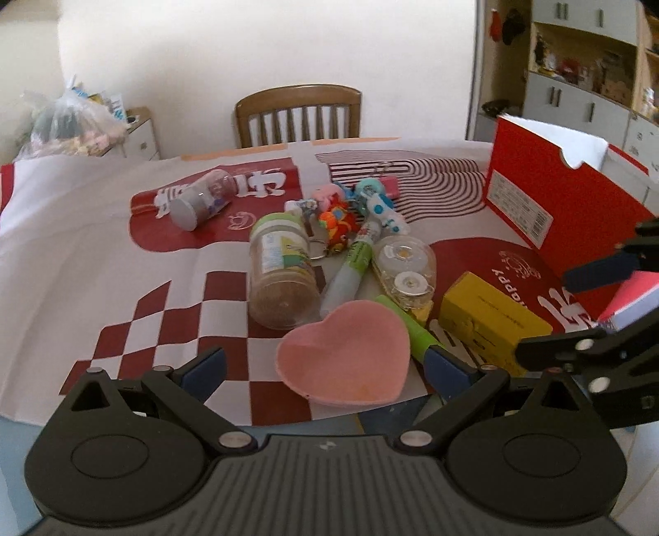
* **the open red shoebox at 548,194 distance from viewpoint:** 22.3 centimetres
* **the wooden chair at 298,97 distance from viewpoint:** 93.3 centimetres
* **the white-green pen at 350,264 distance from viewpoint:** 21.7 centimetres
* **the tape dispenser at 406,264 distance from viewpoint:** 22.5 centimetres
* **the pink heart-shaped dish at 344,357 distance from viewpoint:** 15.7 centimetres
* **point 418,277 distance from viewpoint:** 21.4 centimetres
